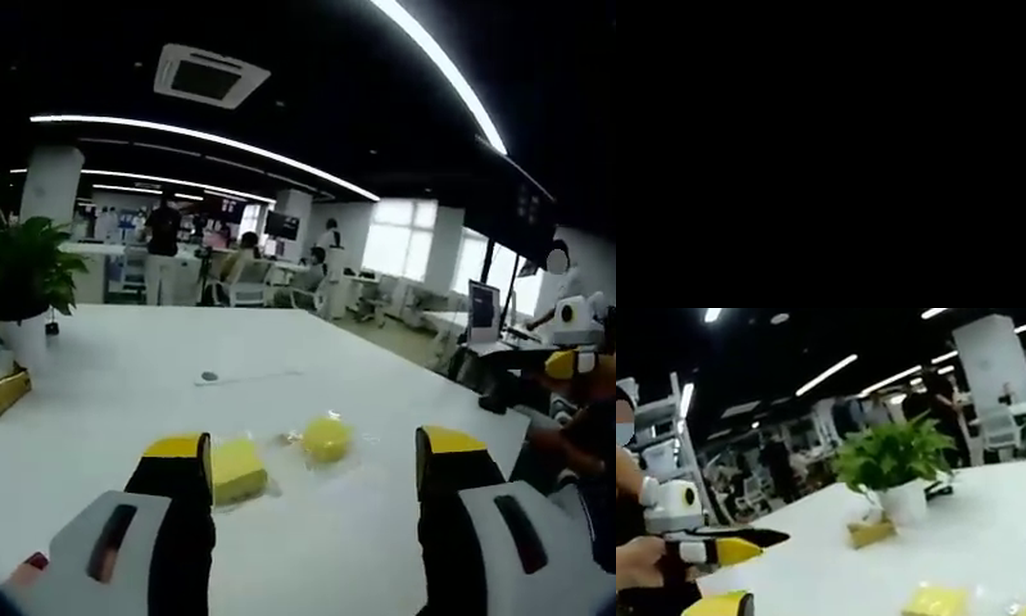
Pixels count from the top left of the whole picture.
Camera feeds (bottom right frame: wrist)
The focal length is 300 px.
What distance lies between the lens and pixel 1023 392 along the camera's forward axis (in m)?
4.59

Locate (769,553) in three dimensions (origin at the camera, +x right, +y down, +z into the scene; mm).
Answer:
(-206, 340, 1088)

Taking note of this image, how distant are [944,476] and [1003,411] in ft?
8.02

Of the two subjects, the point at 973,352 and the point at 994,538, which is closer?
the point at 994,538

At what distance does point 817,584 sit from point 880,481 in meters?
0.35

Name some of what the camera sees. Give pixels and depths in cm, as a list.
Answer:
- square block [935,612]: 36.5 cm
- potted plant [893,457]: 81.3 cm

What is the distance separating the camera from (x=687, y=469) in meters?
2.26

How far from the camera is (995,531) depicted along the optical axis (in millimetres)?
588

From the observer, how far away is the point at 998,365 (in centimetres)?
476.1

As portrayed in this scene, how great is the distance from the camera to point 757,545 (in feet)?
1.08

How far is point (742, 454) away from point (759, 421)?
2.508 ft

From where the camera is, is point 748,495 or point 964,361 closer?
point 964,361

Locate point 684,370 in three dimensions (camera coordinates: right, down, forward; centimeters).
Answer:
(-202.5, -126.3, 381.4)

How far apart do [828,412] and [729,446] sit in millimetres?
2173

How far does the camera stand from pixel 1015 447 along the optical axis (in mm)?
2890

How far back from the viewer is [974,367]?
16.434ft

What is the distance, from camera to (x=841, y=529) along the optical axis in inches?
42.44

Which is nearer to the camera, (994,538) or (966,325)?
(994,538)
